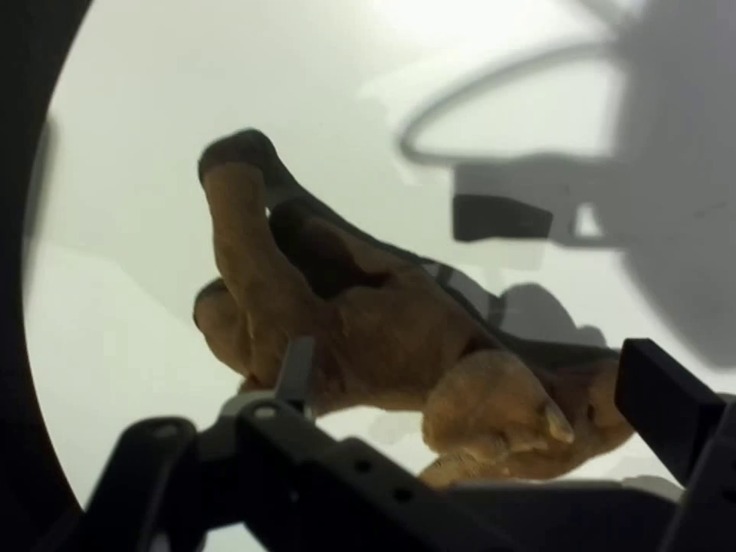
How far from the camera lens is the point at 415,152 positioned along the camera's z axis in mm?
248

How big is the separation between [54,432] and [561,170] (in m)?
0.443

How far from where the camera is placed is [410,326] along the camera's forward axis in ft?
0.774

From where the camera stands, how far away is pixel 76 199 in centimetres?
32.4

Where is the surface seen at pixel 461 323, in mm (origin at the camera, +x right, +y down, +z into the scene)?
(41, 21, 246)

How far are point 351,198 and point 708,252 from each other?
0.507ft

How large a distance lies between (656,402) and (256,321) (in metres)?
0.144

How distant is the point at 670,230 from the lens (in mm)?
232

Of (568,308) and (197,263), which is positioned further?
(197,263)

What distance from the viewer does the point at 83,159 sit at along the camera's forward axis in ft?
1.006

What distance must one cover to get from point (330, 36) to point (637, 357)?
0.562 feet

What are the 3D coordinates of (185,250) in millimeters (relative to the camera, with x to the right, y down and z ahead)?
(-103, -15, 318)

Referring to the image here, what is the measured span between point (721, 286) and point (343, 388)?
0.164m

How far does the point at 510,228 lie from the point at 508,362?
67mm

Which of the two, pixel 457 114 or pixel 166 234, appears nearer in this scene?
pixel 457 114

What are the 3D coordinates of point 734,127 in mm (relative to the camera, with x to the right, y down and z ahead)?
(134, -54, 207)

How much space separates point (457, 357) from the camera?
9.31 inches

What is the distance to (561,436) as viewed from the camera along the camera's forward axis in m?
0.211

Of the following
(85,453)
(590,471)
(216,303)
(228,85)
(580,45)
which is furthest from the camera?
(85,453)

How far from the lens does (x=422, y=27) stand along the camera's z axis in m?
0.221

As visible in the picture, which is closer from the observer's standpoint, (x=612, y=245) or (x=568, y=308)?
(x=612, y=245)

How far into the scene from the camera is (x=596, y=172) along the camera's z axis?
229 millimetres

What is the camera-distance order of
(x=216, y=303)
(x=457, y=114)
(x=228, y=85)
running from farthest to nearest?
(x=216, y=303)
(x=228, y=85)
(x=457, y=114)
